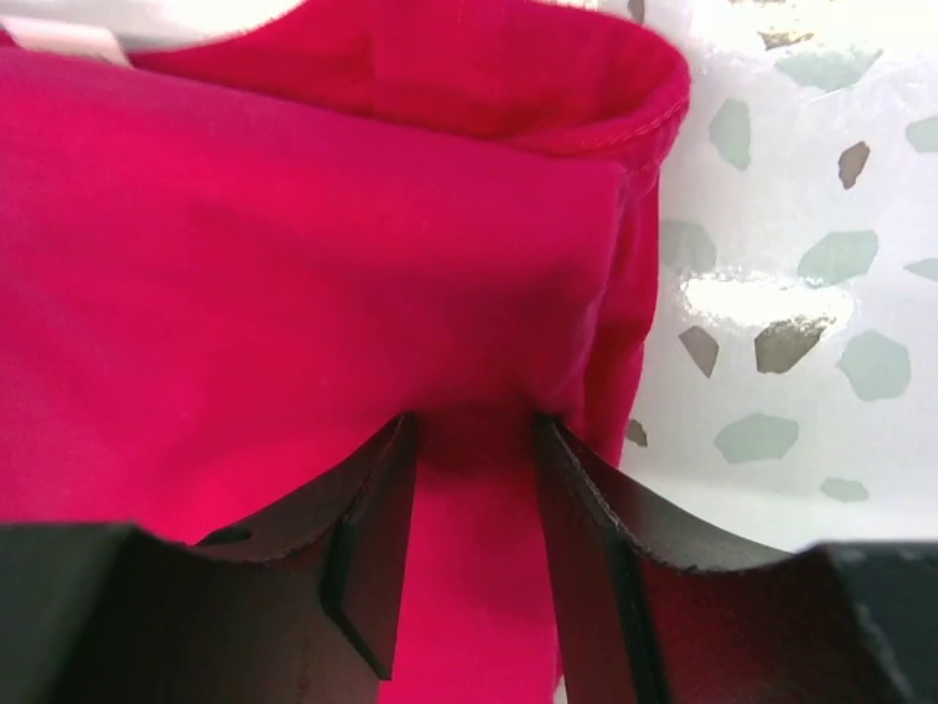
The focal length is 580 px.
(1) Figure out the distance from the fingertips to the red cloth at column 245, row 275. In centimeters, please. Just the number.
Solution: 6.8
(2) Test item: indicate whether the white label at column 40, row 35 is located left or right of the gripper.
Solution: left
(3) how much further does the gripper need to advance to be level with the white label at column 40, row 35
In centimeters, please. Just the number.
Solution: 6.3
